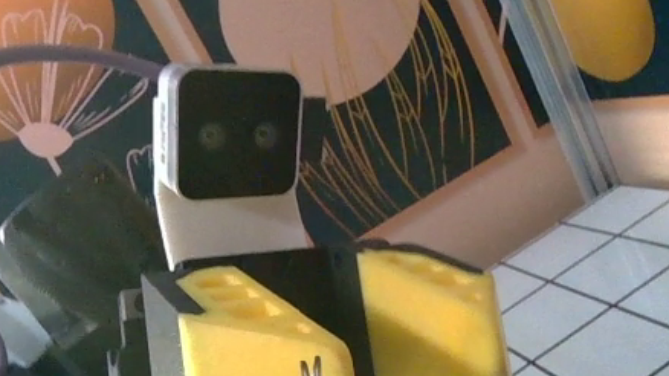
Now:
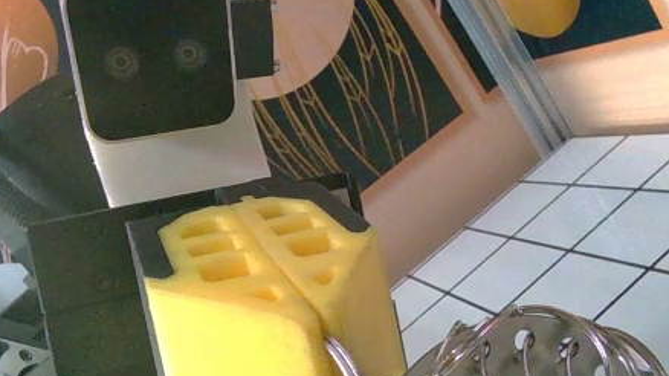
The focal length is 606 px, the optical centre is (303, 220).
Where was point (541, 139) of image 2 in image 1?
[587, 183]
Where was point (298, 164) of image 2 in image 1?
[339, 177]
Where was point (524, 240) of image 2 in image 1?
[564, 287]
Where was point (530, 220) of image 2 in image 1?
[571, 267]
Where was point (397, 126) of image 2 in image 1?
[444, 150]
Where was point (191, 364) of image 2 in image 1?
moved
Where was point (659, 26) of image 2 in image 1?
out of view
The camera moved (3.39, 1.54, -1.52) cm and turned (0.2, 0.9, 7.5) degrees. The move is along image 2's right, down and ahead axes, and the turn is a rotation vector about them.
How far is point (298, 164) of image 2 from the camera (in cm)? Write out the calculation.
Same point in image 1: (339, 177)
Lens distortion: small
Without the rotation = (339, 177) rotated by (-0.2, -0.9, -7.5) degrees = (324, 175)
Shift in x = 324 − 298 = 26 px
Pixels from centre = 324 − 303 = 21 px
Depth = (focal length × move right − pixels from centre × move ahead) ÷ shift = (606 × 3.39 − 21 × (-1.52)) ÷ 26 = (2054.34 − (-31.92)) ÷ 26 = 2086.26 ÷ 26 = 80.2 cm
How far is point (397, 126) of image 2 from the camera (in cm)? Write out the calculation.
Same point in image 1: (444, 150)
Lens distortion: small
Without the rotation = (444, 150) rotated by (-0.2, -0.9, -7.5) degrees = (424, 135)
Shift in x = 424 − 397 = 27 px
Pixels from centre = 424 − 303 = 121 px
Depth = (focal length × move right − pixels from centre × move ahead) ÷ shift = (606 × 3.39 − 121 × (-1.52)) ÷ 27 = (2054.34 − (-183.92)) ÷ 27 = 2238.26 ÷ 27 = 82.9 cm
